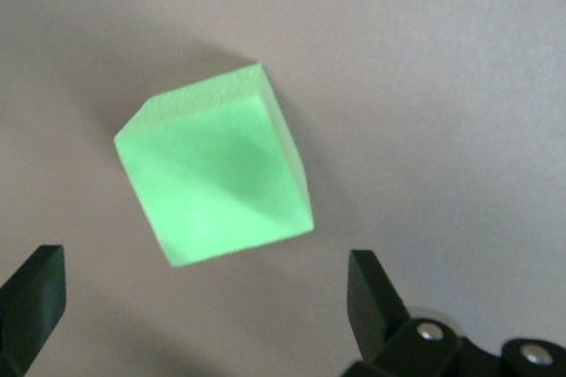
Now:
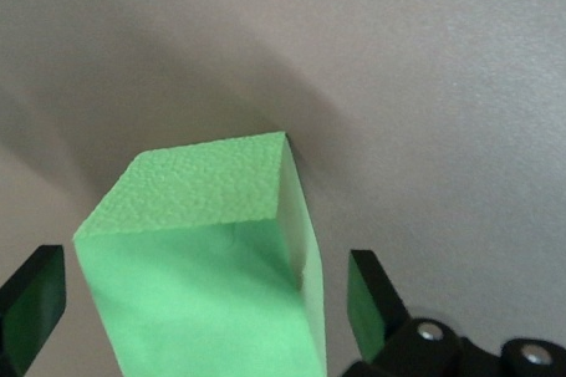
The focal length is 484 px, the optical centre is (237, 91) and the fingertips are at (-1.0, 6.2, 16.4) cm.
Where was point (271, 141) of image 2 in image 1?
[251, 69]
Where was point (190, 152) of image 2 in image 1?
[189, 88]
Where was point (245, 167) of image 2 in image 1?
[233, 85]
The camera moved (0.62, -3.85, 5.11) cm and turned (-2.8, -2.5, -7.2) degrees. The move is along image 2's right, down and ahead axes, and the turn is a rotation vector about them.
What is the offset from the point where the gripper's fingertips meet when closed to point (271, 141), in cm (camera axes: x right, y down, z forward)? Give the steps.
In image 1: (251, 69)
Lens distortion: small
Corrected for the turn = (251, 69) rotated by (2.8, 2.5, 7.2) degrees = (276, 48)
Parallax in y = 48 - 141 = -93 px
Pixels from centre = 48 - 91 = -43 px
Depth = (focal length · move down - pixels from centre · move ahead) / parallax = (484 · (-3.85) - (-43) · 5.11) / (-93) = (-1863.4 - (-219.73)) / (-93) = -1643.67 / (-93) = 17.7 cm
Right of the camera = (x - centre x) · depth / focal length = (271 - 237) · 17.7 / 484 = 1.2 cm
Down from the camera = (y - centre y) · depth / focal length = (141 - 91) · 17.7 / 484 = 1.8 cm
From the fingertips = (right, down, depth) - fingertips = (1.2, 1.8, 17.7) - (-1.0, 6.2, 16.4) = (2.2, -4.4, 1.3) cm
Between the fingers? no
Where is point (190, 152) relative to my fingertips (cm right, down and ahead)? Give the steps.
In image 1: (189, 88)
Lens distortion: small
Corrected for the turn = (189, 88) rotated by (2.8, 2.5, 7.2) degrees = (212, 60)
Parallax in y = 60 - 152 = -92 px
Pixels from centre = 60 - 91 = -31 px
Depth = (focal length · move down - pixels from centre · move ahead) / parallax = (484 · (-3.85) - (-31) · 5.11) / (-92) = (-1863.4 - (-158.41)) / (-92) = -1704.99 / (-92) = 18.5 cm
Right of the camera = (x - centre x) · depth / focal length = (190 - 237) · 18.5 / 484 = -1.8 cm
Down from the camera = (y - centre y) · depth / focal length = (152 - 91) · 18.5 / 484 = 2.3 cm
From the fingertips = (right, down, depth) - fingertips = (-1.8, 2.3, 18.5) - (-1.0, 6.2, 16.4) = (-0.8, -3.9, 2.1) cm
Between the fingers? no
